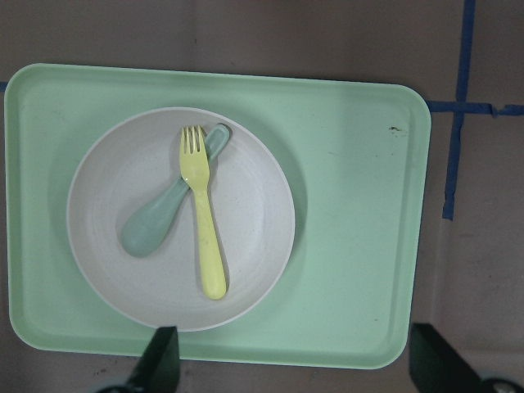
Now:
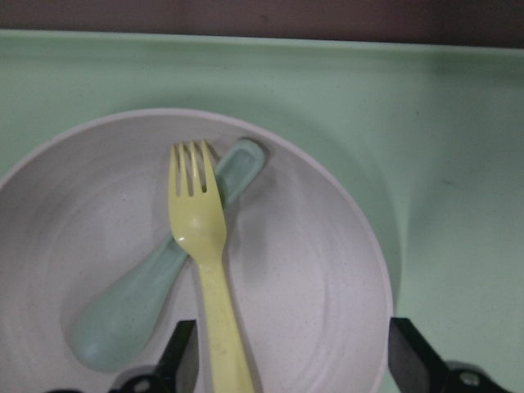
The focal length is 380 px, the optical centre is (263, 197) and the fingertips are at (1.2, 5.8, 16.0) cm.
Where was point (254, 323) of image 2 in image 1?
[224, 229]
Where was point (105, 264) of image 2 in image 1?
[142, 193]
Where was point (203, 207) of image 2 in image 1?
[197, 159]
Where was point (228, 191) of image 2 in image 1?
[210, 152]
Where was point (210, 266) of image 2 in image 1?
[201, 193]
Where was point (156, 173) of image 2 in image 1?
[173, 143]
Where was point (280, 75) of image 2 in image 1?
[241, 93]
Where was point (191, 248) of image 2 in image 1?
[190, 182]
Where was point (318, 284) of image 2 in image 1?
[260, 208]
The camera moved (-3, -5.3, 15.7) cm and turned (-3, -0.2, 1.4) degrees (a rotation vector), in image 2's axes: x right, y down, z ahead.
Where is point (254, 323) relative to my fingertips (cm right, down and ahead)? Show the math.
Match in image 1: (224, 229)
Lens distortion: small
With the camera's turn undone = (224, 229) rotated by (3, 0.2, -1.4) degrees = (226, 210)
Shift in y = 210 - 323 = -113 px
Pixels from centre = 210 - 197 = 13 px
Depth = (focal length * move down - pixels from centre * move ahead) / shift = (380 * (-5.3) - 13 * 15.7) / (-113) = (-2014 - 204.1) / (-113) = -2218.1 / (-113) = 19.6 cm
Right of the camera = (x - centre x) * depth / focal length = (254 - 263) * 19.6 / 380 = -0.5 cm
Down from the camera = (y - centre y) * depth / focal length = (323 - 197) * 19.6 / 380 = 6.5 cm
Offset = (right, down, depth) - fingertips = (-0.5, 6.5, 19.6) - (1.2, 5.8, 16.0) = (-1.7, 0.7, 3.6) cm
Would closing now pinch that exact spot? no
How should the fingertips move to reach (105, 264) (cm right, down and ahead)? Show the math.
Match in image 1: (142, 193)
Lens distortion: small
With the camera's turn undone = (142, 193) rotated by (3, 0.2, -1.4) degrees = (143, 176)
Shift in y = 176 - 264 = -88 px
Pixels from centre = 176 - 197 = -21 px
Depth = (focal length * move down - pixels from centre * move ahead) / shift = (380 * (-5.3) - (-21) * 15.7) / (-88) = (-2014 - (-329.7)) / (-88) = -1684.3 / (-88) = 19.1 cm
Right of the camera = (x - centre x) * depth / focal length = (105 - 263) * 19.1 / 380 = -7.9 cm
Down from the camera = (y - centre y) * depth / focal length = (264 - 197) * 19.1 / 380 = 3.4 cm
Offset = (right, down, depth) - fingertips = (-7.9, 3.4, 19.1) - (1.2, 5.8, 16.0) = (-9.1, -2.4, 3.1) cm
Would closing now pinch that exact spot? no
